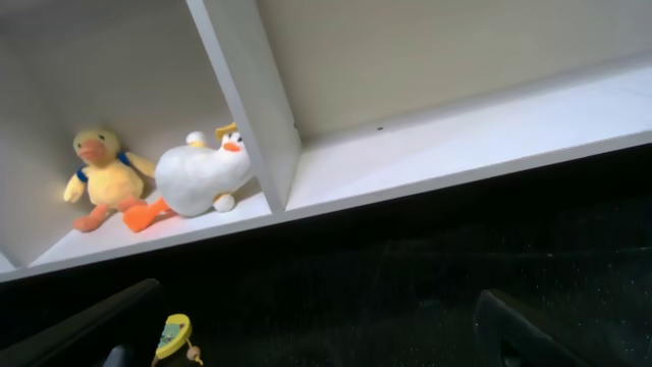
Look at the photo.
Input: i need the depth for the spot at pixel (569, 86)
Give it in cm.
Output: 40.1 centimeters
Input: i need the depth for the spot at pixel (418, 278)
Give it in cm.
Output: 31.5 centimeters
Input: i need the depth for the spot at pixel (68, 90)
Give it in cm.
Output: 42.6 centimeters
